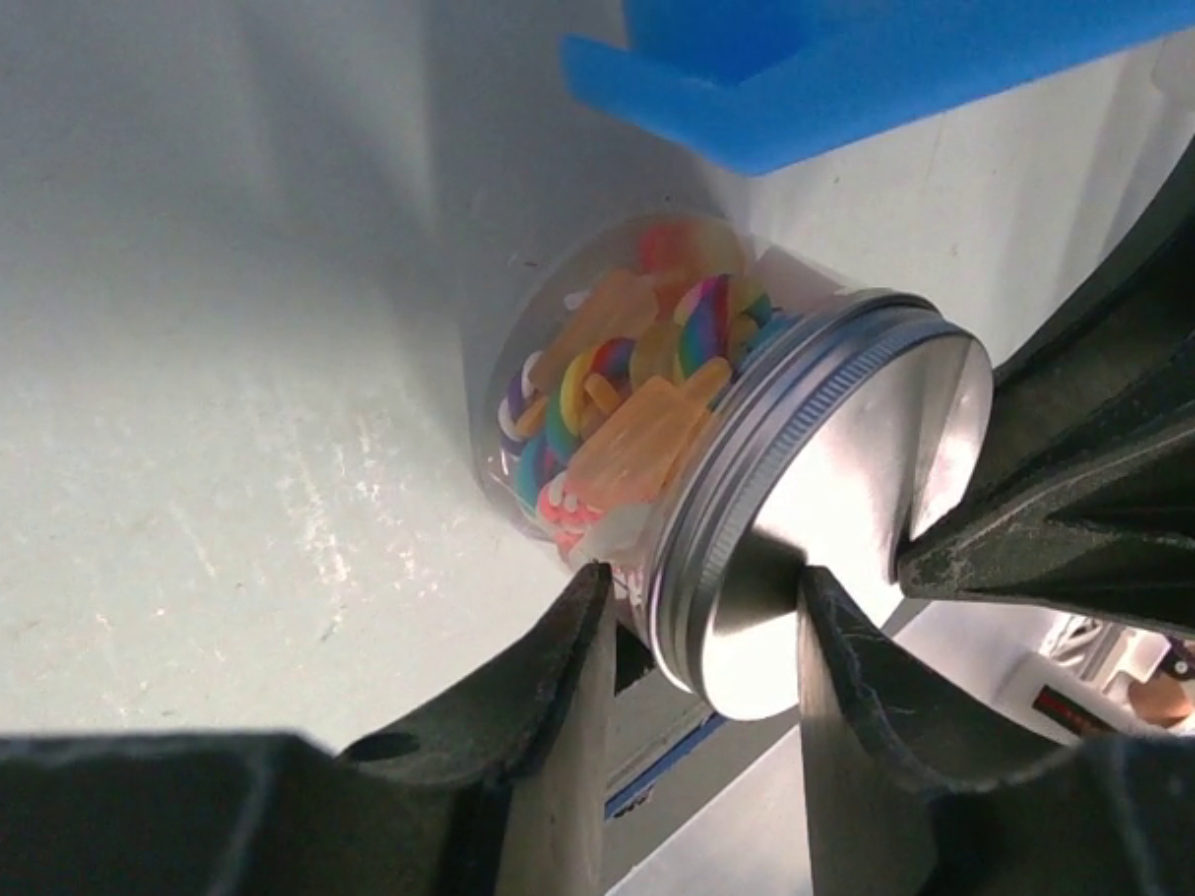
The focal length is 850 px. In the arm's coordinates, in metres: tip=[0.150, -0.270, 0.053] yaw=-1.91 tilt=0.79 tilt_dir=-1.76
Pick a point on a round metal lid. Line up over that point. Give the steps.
Round metal lid: pixel (831, 471)
Spot straight below the gripper: (539, 440)
Gap right in the picture: about 0.013 m
Gap up in the picture: about 0.025 m (measured in the arm's xy plane; from this camera angle, the point appears below the landing spot)
Picture right, in the arm's axes = (cos(yaw), sin(yaw)) = (cos(-1.91), sin(-1.91)) = (-0.333, -0.943)
Picture up, in the arm's axes = (-sin(yaw), cos(yaw)) = (0.943, -0.333)
Move = gap right * picture right + gap up * picture up = 0.013 * (-0.333, -0.943) + 0.025 * (0.943, -0.333) = (0.019, -0.021) m
Goal = tip + move = (0.150, -0.270) + (0.019, -0.021) = (0.169, -0.291) m
Length of the move = sqrt(0.019^2 + (-0.021)^2) = 0.028 m
Lined up already (within 0.02 m)? 0.028 >= 0.02, so no
